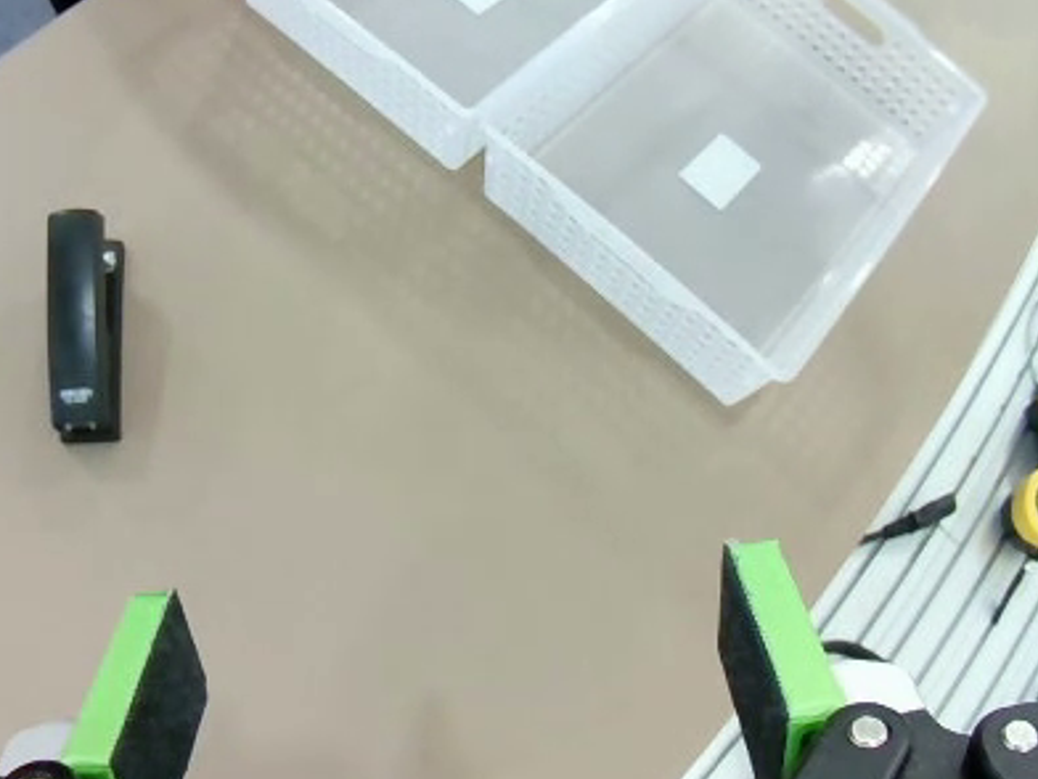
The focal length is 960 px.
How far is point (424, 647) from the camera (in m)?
0.462
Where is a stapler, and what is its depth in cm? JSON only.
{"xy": [80, 324], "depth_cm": 47.1}
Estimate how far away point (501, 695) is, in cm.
45.4
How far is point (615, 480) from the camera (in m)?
0.503
